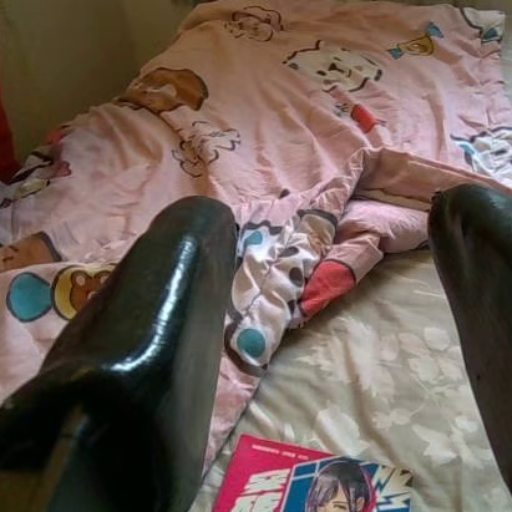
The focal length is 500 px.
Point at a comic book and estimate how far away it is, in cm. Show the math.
Position in the image: (307, 491)
Edges: (223, 479), (410, 502)
Apparent size = √((410 - 223)² + (502 - 479)²) = 188 px
Actual size ≈ 15.0 cm
Distance = focal length · actual size / apparent size = 500 · 15.0 / 188 = 39.9 cm
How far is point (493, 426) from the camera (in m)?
0.08
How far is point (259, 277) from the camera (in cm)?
51.5
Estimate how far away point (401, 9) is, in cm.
114.5
